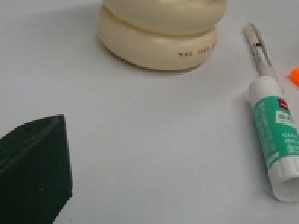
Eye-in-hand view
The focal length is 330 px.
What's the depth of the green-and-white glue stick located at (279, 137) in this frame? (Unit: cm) Depth: 19.4 centimetres.
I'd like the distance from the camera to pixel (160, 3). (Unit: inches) Its depth is about 9.0 inches.
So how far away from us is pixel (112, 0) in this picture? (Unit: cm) About 24.4 centimetres from the camera.
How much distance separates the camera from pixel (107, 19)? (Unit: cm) 26.1 centimetres or so.
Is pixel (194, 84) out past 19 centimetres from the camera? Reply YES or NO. YES
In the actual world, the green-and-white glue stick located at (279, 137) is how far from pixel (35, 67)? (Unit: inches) ~7.0 inches
